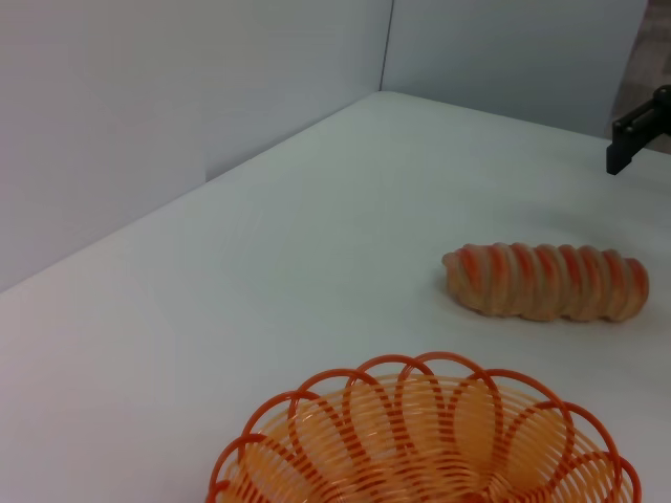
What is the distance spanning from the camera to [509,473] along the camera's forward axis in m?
0.297

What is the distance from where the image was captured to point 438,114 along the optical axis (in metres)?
0.762

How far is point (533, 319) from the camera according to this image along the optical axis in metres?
0.420

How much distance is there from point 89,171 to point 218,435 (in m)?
0.211

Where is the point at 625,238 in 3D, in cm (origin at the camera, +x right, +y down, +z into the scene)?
(24.5, -1.4, 53.3)

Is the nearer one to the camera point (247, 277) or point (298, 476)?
point (298, 476)

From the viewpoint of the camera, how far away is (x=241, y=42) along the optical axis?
1.721 ft

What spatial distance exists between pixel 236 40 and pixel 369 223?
18.3 cm

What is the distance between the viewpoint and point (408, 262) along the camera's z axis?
1.550ft

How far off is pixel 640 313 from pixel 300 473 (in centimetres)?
27.9

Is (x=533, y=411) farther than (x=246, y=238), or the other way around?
(x=246, y=238)

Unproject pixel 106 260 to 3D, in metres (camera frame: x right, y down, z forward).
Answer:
(-0.153, 0.004, 0.443)

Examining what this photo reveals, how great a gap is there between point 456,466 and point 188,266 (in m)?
0.231

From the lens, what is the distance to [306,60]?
629mm

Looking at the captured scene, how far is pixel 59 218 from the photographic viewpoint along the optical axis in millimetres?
422

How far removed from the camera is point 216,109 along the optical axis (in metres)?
0.527

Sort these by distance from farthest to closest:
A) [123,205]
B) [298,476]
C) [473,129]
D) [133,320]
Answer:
[473,129] → [123,205] → [133,320] → [298,476]

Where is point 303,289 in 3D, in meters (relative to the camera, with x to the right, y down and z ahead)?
(-0.017, 0.024, 0.431)

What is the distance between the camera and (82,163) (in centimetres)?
42.2

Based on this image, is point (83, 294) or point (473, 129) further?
point (473, 129)

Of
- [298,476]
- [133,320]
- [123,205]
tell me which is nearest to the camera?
[298,476]

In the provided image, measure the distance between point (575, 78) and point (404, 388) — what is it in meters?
0.551

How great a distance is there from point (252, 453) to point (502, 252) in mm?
221
